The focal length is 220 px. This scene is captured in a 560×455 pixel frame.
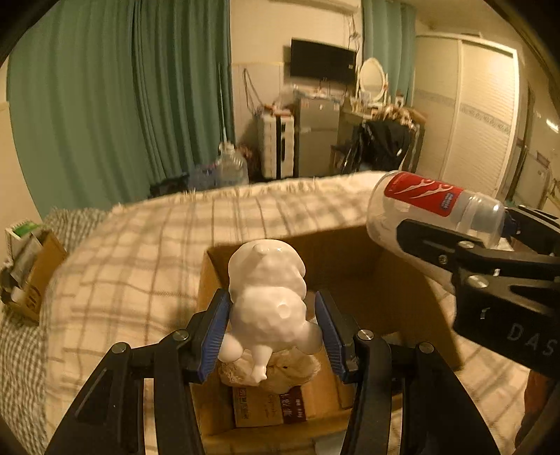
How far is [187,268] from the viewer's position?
0.976ft

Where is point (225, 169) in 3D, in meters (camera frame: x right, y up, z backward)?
(-0.347, 0.518, -1.522)

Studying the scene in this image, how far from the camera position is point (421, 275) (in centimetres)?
17.3

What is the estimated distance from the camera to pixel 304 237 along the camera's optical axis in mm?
225

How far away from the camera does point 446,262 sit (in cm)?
7.3

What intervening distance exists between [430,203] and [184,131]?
224.2 cm

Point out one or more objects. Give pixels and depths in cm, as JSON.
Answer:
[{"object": "bed", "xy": [140, 251], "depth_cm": 30.4}, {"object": "small carton", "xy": [269, 403], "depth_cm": 16.7}, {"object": "white figurine", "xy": [267, 304], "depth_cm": 9.7}, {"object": "open cardboard box", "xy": [368, 280], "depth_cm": 28.9}]

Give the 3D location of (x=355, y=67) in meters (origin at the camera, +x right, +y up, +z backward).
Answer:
(0.896, 1.842, -1.617)

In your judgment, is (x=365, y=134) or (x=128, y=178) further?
(x=128, y=178)

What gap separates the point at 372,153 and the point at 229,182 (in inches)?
41.59

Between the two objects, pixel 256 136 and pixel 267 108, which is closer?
pixel 267 108

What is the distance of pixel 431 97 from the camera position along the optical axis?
1.612 meters

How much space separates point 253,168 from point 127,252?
1777mm

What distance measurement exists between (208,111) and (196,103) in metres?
0.155

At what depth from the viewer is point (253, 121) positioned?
1.918 meters

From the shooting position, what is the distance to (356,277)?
11.40 inches

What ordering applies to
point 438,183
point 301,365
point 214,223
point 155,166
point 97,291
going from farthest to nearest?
point 155,166 > point 214,223 > point 97,291 > point 301,365 > point 438,183

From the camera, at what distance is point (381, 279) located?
26.5 centimetres
